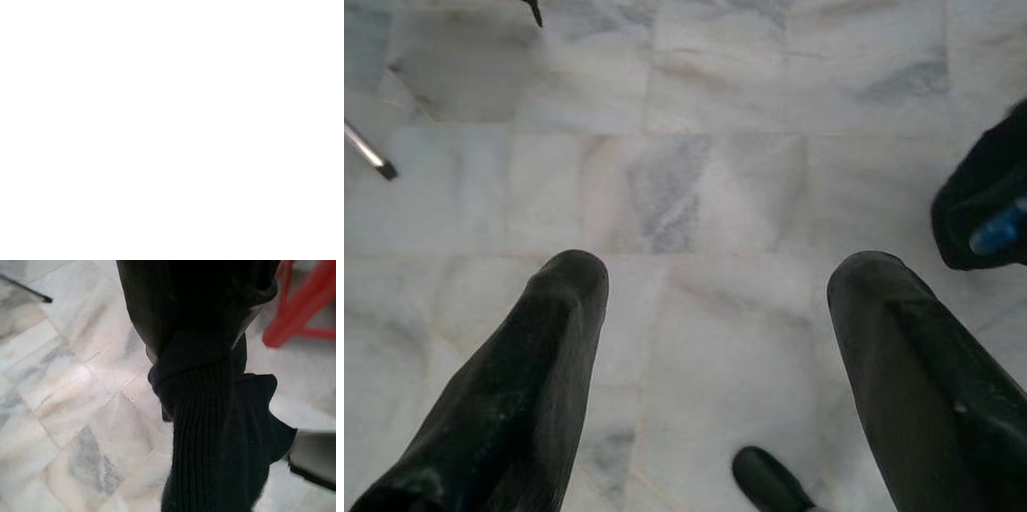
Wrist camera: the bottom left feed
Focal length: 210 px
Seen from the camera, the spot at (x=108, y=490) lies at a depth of 68.9 centimetres.
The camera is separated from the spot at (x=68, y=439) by 74.1 centimetres.
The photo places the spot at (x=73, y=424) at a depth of 75.1 centimetres.
